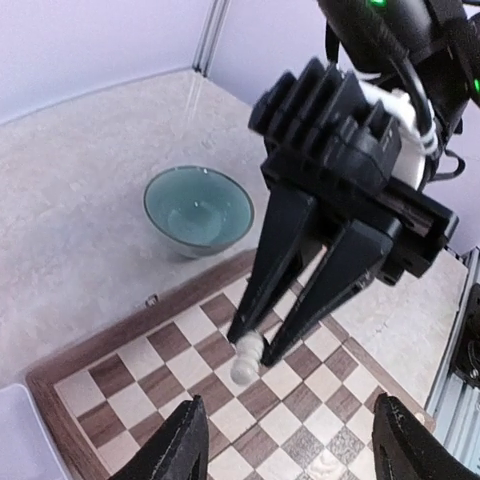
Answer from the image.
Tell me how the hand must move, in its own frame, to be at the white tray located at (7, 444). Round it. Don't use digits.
twenty-three centimetres left, fifteen centimetres down and four centimetres forward

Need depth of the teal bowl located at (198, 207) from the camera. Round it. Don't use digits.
forty-one centimetres

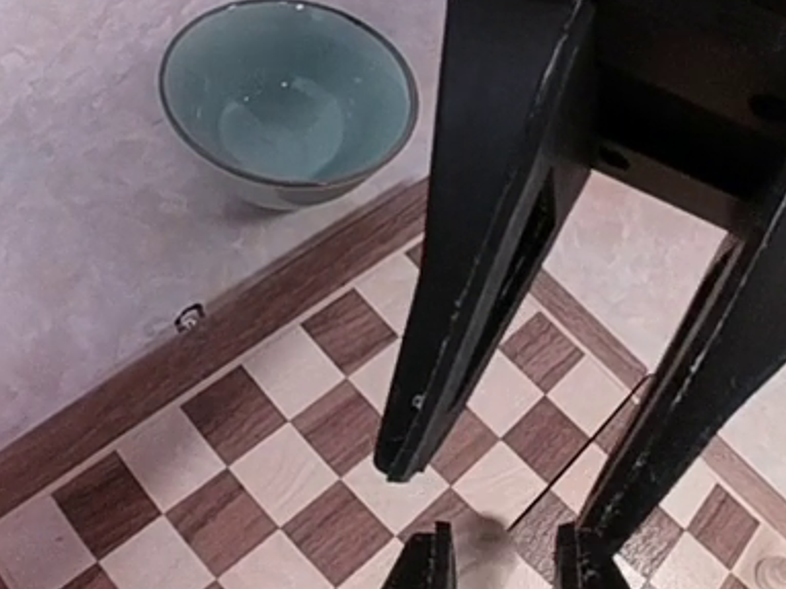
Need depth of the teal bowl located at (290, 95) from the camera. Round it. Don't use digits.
thirty-six centimetres

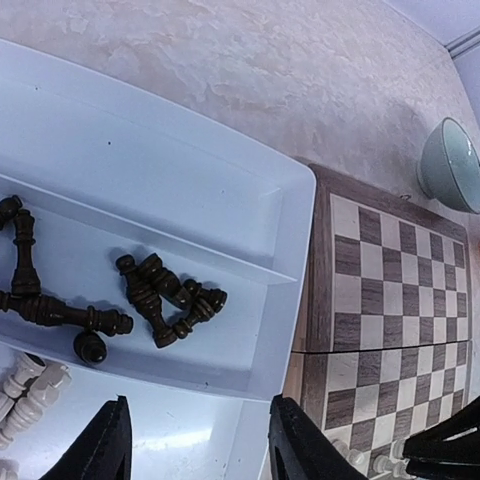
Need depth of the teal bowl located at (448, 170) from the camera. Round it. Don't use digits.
thirty centimetres

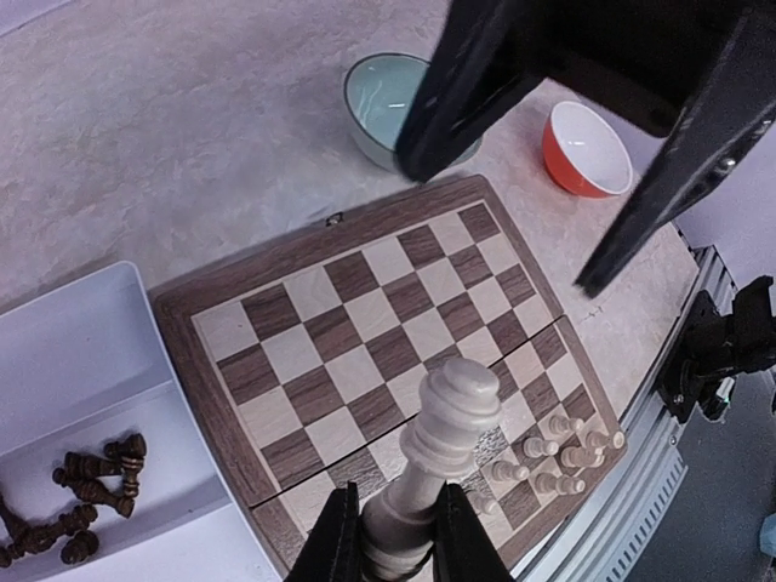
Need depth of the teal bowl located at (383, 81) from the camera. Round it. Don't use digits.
thirty-four centimetres

